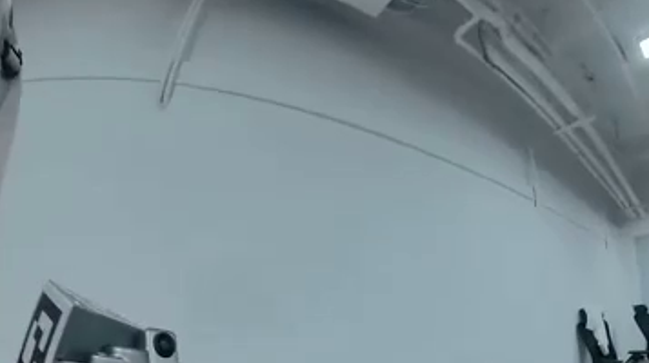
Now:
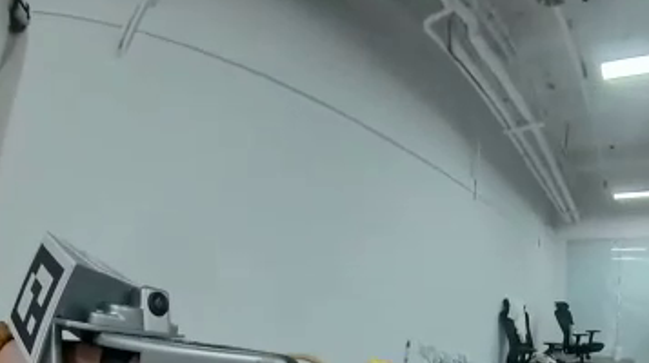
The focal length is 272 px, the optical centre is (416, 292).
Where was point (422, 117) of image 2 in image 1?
[469, 131]
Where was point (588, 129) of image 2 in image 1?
[635, 116]
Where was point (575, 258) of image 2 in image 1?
[646, 256]
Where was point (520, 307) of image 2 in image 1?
[598, 316]
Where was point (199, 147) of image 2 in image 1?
[254, 189]
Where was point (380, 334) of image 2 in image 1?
[458, 361]
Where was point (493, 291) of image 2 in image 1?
[566, 302]
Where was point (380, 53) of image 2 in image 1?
[417, 75]
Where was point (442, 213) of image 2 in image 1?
[505, 226]
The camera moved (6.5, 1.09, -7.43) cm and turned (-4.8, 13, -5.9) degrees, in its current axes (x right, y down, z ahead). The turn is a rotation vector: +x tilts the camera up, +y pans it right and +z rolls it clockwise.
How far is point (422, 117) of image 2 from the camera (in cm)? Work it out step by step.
Same point in image 1: (469, 131)
Lens distortion: too large to triangulate
Depth by eye: about 178.2 cm
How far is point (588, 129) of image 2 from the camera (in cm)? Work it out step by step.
Same point in image 1: (635, 116)
Lens distortion: too large to triangulate
Depth by eye: about 315.0 cm
